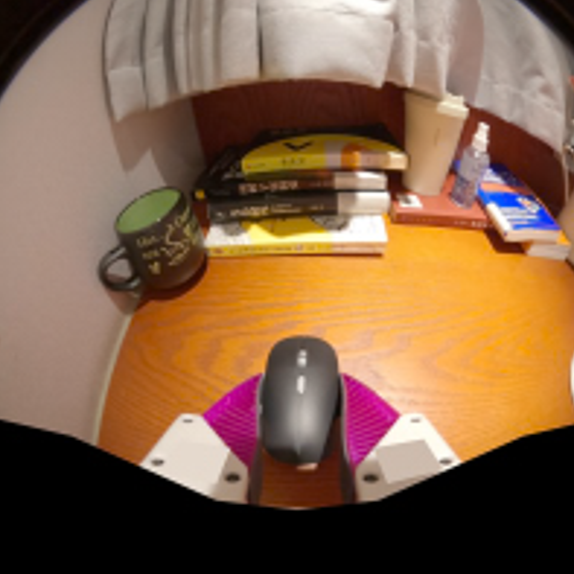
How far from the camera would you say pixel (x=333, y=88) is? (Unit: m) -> 0.308 metres.
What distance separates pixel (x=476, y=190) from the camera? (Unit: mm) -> 267 millimetres.
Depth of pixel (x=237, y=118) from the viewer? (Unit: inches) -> 14.2 inches.
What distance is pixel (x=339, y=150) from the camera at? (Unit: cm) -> 27.3 centimetres.
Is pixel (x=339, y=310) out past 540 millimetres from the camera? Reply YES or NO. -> NO.
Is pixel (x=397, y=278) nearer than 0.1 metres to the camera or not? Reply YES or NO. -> NO.
